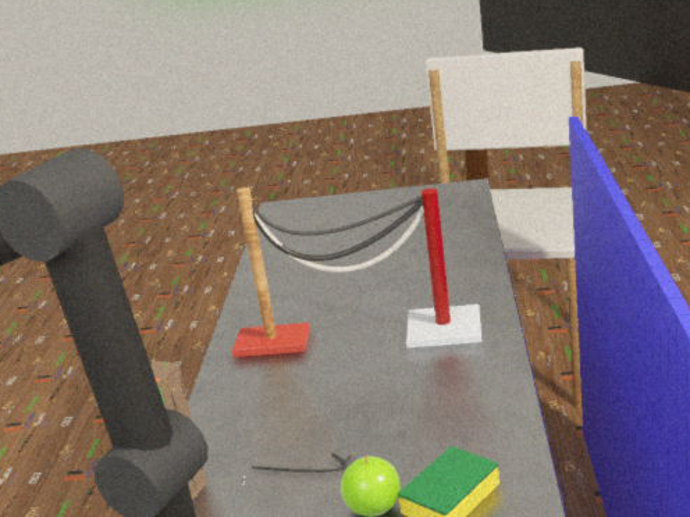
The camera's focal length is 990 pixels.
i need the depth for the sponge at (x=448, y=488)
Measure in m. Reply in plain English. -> From the viewpoint of this photo, the sponge at (x=448, y=488) is 1.15 m away.
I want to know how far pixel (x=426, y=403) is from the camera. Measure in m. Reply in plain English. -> Pixel (x=426, y=403) sits 1.38 m from the camera.
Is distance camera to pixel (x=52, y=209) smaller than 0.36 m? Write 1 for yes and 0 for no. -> 0
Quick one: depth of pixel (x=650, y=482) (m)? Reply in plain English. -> Pixel (x=650, y=482) sits 1.59 m from the camera.
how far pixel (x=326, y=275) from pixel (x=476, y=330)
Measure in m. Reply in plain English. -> The estimated distance from pixel (x=476, y=330) to pixel (x=326, y=275) is 0.39 m.
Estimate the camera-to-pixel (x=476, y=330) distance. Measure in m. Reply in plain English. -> From the lens, pixel (x=476, y=330) is about 1.52 m away.
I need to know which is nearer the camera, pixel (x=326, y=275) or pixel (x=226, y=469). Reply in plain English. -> Checking pixel (x=326, y=275) against pixel (x=226, y=469), the one with less depth is pixel (x=226, y=469).
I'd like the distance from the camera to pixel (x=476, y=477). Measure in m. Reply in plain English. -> Pixel (x=476, y=477) is at a depth of 1.16 m.
